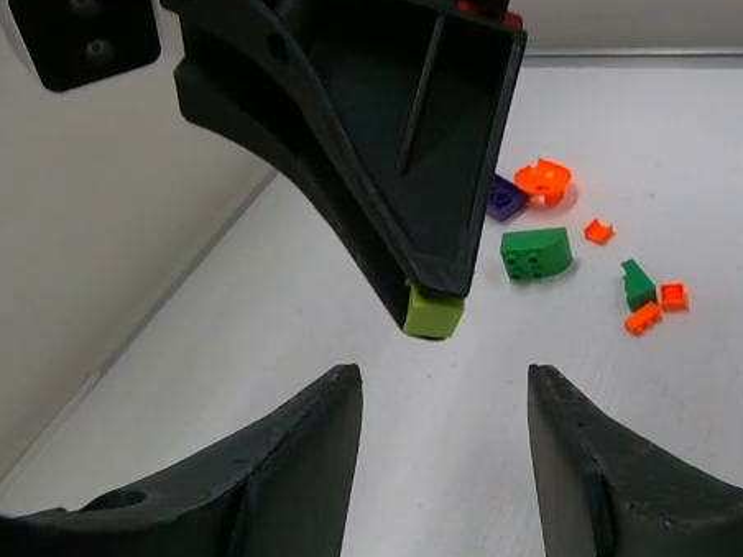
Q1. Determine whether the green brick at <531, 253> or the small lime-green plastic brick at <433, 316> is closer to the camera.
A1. The small lime-green plastic brick

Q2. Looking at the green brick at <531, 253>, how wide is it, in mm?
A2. Approximately 49 millimeters

